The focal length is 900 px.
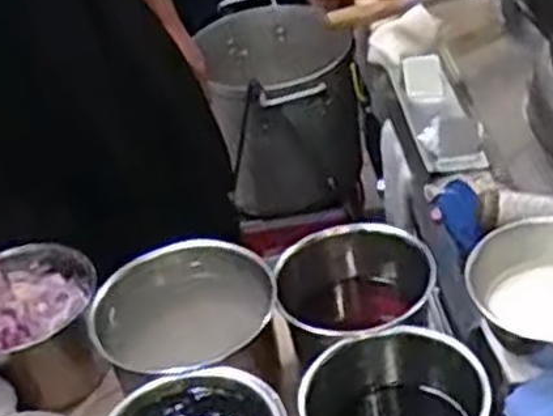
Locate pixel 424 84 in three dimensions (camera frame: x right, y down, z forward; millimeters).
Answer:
(199, -166, 1205)

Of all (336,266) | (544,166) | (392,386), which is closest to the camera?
(392,386)

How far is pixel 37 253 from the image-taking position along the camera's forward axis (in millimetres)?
961

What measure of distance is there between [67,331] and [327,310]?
261 millimetres

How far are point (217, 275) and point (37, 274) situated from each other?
18.6cm

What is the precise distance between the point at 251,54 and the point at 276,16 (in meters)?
0.091

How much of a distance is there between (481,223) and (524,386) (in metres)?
0.204

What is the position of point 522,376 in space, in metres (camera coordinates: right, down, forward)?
(0.227, 0.155, 0.809)

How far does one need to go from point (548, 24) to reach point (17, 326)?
0.795m

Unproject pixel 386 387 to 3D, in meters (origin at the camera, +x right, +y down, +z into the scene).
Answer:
(0.100, 0.165, 0.812)

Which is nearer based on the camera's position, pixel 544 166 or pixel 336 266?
pixel 336 266

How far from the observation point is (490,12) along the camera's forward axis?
143.4 centimetres

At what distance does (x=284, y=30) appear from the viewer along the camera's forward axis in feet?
5.717

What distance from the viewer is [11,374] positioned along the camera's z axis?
0.883 m

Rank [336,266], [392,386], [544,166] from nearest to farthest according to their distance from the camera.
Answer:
[392,386]
[336,266]
[544,166]

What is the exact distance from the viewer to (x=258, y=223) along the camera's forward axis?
1.734m

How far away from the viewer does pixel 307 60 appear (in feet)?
5.953

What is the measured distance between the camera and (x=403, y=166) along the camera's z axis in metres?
1.156

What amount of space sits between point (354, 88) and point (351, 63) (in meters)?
0.051

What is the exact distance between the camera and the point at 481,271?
0.858 metres

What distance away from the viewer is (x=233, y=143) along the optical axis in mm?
1570

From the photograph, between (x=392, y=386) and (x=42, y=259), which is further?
(x=42, y=259)
